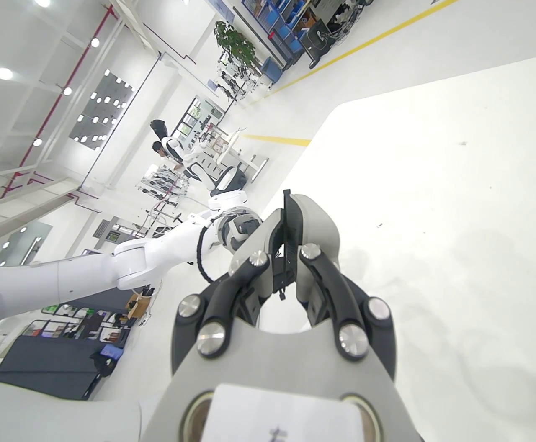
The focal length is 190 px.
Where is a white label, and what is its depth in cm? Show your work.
Position in the image: (243, 413)
Endpoints: (209, 413), (359, 413)
Apparent span = 359 - 209 = 150 px
Real span: about 3.7 cm
Depth = focal length * real span / apparent span = 190 * 3.7 / 150 = 4.7 cm
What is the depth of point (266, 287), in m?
0.090
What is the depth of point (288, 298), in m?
0.459
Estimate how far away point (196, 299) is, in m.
0.074
